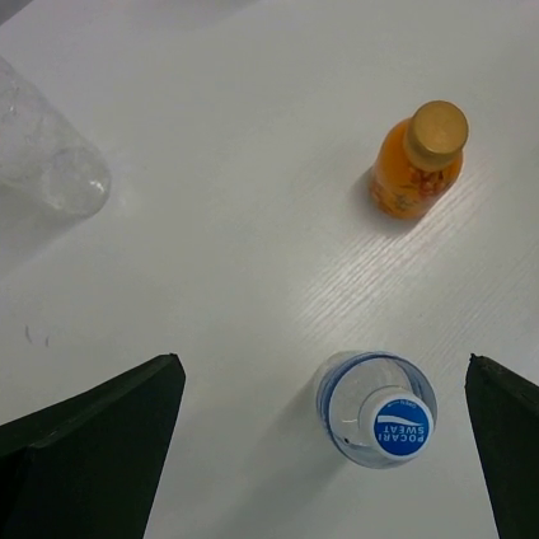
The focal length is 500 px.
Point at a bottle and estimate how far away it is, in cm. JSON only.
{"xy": [420, 159], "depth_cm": 33.9}
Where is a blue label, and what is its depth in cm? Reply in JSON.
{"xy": [403, 425], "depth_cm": 21.7}
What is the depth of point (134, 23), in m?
0.436
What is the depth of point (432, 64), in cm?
45.7
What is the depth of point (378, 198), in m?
0.424
